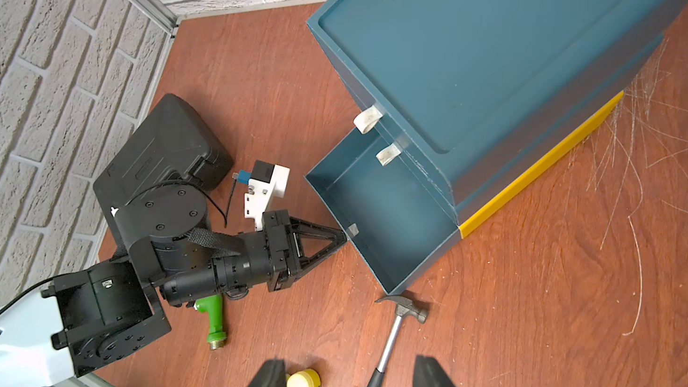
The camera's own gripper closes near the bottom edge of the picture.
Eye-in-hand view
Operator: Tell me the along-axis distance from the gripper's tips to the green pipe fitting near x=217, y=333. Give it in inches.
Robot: The green pipe fitting near x=217, y=333: 10.6 in.
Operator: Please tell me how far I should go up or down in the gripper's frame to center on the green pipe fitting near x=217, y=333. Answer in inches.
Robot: Move the gripper 11.3 in down.
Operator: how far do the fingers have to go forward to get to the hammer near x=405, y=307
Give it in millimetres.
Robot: Roughly 225 mm ahead of the tips.
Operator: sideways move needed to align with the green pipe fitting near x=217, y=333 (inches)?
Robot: Roughly 7.8 in left.
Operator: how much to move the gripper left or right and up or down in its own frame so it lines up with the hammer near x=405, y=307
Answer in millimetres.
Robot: Go 64 mm right and 193 mm down.
